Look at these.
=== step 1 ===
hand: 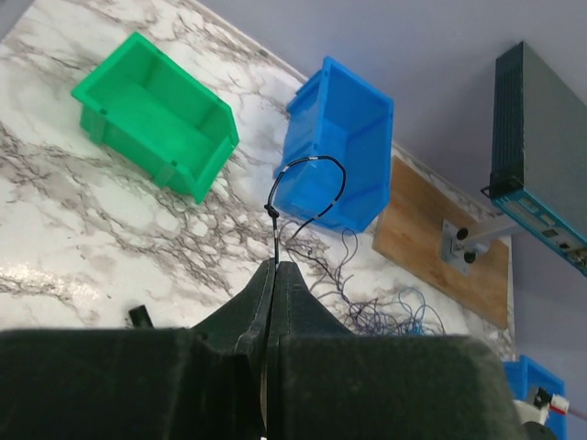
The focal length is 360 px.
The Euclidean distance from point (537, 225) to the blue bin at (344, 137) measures 14.3 inches.
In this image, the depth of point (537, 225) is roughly 17.7 inches.
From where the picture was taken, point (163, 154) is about 16.1 inches away.
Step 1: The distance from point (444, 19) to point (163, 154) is 18.1 inches.
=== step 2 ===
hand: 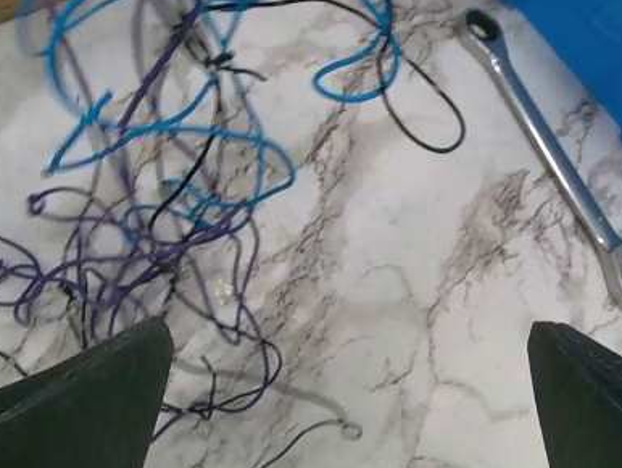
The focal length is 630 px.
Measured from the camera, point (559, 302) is 14.2 inches away.
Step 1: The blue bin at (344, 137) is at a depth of 27.2 inches.
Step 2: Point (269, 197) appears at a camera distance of 13.0 inches.
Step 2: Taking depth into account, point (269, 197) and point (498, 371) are 6.0 inches apart.
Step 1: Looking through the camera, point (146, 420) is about 1.1 inches away.
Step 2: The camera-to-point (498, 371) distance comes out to 13.0 inches.
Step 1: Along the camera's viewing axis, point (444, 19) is 21.2 inches out.
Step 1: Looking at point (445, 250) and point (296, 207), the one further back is point (445, 250).
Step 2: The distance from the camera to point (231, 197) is 12.8 inches.
